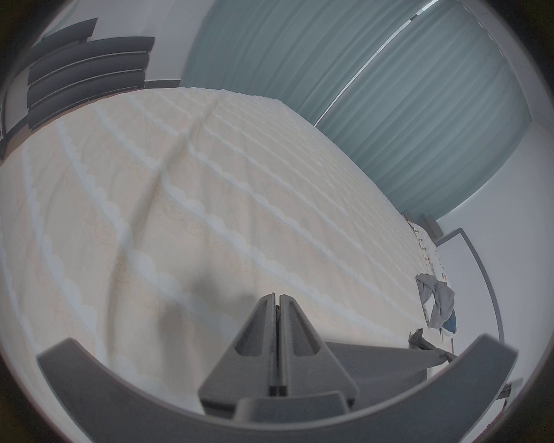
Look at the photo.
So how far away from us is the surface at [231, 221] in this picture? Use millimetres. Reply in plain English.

It's about 170 mm away.

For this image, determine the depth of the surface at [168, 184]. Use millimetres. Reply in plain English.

The depth is 148 mm.

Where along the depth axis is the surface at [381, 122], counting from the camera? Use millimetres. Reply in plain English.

Roughly 947 mm.

